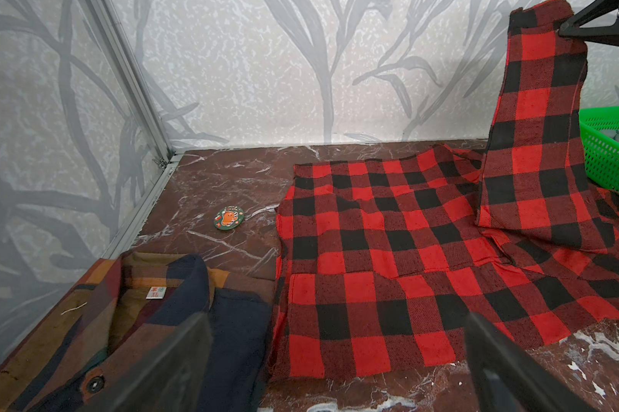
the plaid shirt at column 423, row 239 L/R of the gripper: right
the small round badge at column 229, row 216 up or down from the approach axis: down
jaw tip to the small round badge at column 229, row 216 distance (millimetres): 392
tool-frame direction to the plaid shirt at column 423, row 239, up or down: down
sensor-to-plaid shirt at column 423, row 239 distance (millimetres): 423
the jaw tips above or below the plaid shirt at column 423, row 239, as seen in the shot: below
